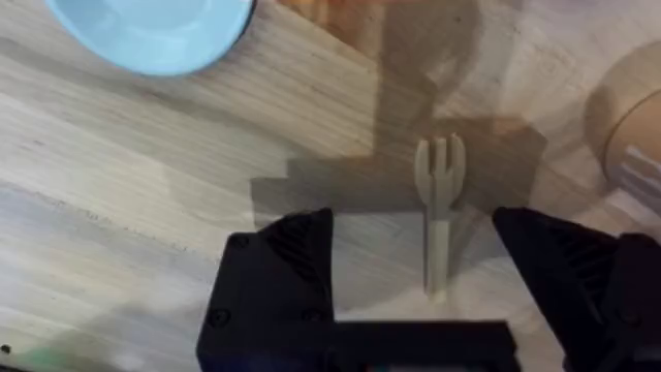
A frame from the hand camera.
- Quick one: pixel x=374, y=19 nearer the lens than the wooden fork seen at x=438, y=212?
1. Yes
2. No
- 1.
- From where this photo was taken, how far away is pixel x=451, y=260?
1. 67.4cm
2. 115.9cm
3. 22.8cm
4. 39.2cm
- 3.
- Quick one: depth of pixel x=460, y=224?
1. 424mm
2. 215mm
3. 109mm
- 2.
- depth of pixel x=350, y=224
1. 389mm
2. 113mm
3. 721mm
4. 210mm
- 4.
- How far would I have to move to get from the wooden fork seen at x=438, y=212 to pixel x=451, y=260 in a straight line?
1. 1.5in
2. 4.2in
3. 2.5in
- 1.
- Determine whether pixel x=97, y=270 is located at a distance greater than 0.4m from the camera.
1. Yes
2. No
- 2.
